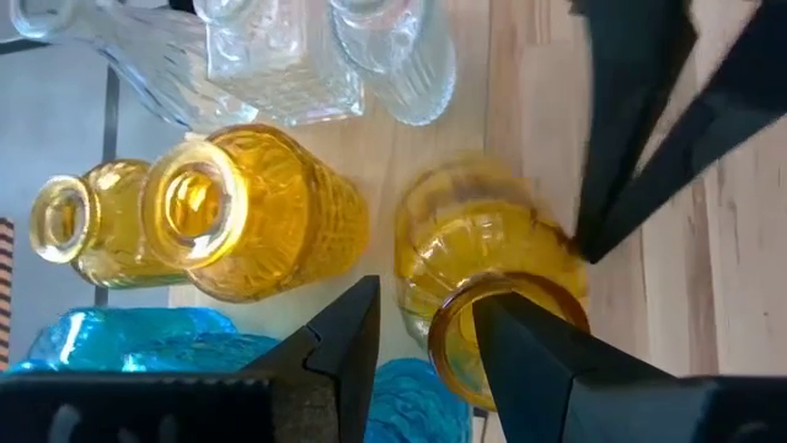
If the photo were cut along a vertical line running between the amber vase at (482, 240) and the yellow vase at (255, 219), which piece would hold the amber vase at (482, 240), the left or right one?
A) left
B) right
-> B
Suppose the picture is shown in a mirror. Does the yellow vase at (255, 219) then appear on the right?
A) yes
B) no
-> A
